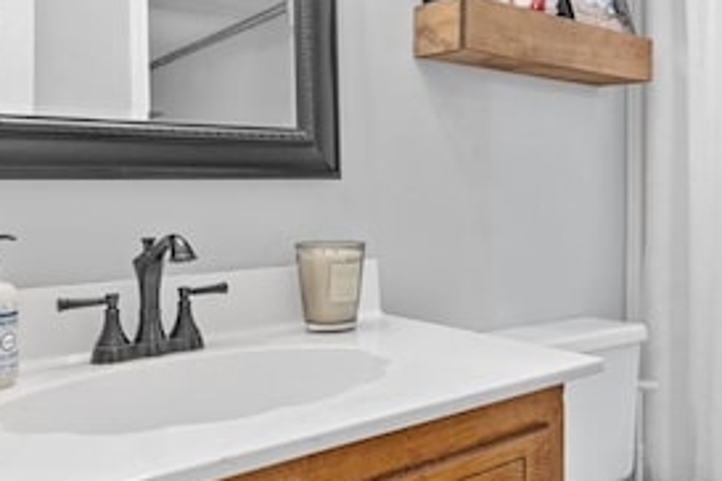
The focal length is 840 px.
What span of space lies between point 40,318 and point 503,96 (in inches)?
40.3

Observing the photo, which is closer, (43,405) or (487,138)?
(43,405)

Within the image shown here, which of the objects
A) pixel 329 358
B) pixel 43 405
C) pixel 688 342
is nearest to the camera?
pixel 43 405

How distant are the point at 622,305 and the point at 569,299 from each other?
0.70ft

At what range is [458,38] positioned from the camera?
5.05 ft

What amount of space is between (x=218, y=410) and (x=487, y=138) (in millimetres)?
840

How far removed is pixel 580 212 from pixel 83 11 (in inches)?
46.9

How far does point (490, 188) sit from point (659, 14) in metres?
0.66

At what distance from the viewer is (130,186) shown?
1.37m

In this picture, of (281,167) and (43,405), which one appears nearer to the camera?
(43,405)

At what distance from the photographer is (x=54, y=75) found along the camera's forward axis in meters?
1.30

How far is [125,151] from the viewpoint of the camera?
52.9 inches

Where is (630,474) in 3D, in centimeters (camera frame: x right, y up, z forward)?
(61, -52, 183)

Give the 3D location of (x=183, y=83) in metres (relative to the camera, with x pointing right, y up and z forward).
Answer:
(-0.28, 0.26, 1.40)

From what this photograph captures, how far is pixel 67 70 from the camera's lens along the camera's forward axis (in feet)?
4.29

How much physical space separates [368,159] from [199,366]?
1.76ft

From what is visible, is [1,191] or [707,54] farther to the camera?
[707,54]

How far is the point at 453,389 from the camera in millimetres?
1033

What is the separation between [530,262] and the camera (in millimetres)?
1880

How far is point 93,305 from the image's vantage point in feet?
4.24

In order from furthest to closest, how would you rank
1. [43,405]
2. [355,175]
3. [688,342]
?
[688,342]
[355,175]
[43,405]

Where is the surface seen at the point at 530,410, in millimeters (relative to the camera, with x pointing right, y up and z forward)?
(232, -229, 1123)

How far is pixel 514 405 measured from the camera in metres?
1.10
